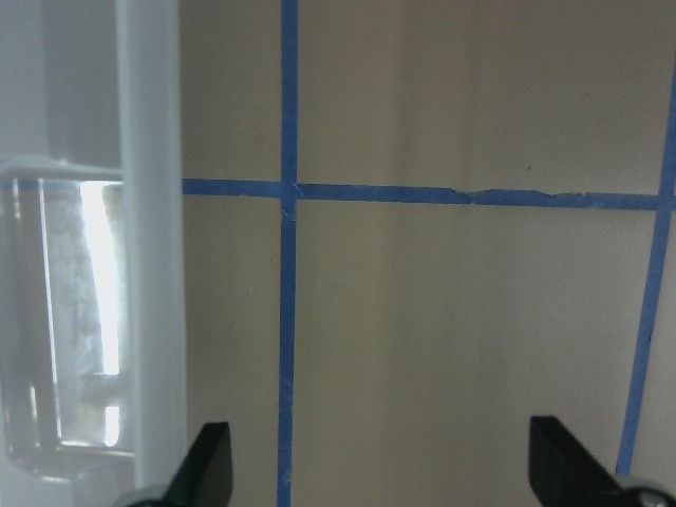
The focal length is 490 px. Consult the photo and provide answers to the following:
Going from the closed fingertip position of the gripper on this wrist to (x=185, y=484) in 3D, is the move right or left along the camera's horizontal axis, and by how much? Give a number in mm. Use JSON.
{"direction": "left", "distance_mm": 47}

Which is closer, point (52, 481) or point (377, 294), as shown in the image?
point (377, 294)

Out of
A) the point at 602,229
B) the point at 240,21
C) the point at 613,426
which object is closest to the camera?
the point at 240,21

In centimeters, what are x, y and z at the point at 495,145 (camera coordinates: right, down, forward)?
(9.6, -6.7, 30.4)

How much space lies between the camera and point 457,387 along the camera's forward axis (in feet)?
1.099

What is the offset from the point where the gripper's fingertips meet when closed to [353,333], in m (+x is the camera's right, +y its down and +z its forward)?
(-0.003, -0.004, 0.168)

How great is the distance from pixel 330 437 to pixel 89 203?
223mm

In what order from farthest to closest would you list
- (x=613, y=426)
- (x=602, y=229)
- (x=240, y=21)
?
(x=613, y=426), (x=602, y=229), (x=240, y=21)

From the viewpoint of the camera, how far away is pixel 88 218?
0.313 meters

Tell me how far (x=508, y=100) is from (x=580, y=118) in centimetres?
4.6

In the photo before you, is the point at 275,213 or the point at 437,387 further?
the point at 437,387

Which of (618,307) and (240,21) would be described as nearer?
(240,21)

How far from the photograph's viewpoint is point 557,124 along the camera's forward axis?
0.989 ft

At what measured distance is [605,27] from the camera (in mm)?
290

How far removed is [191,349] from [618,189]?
0.968 ft

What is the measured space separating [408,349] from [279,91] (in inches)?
7.29

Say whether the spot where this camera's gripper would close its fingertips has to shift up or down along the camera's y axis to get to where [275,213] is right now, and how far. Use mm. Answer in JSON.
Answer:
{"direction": "up", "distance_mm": 83}

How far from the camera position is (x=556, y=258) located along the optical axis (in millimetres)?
317

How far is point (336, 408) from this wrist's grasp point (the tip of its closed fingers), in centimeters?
18.5

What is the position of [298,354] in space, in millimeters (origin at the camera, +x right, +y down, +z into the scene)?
(-28, 68, 331)

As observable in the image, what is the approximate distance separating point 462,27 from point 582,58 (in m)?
0.075

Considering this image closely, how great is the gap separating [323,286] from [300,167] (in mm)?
78

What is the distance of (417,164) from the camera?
0.306 meters

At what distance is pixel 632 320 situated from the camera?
0.326 m

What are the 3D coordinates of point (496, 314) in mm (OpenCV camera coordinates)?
(104, 40, 325)

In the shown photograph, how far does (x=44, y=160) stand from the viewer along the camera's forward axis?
307 mm

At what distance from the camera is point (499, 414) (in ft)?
1.112
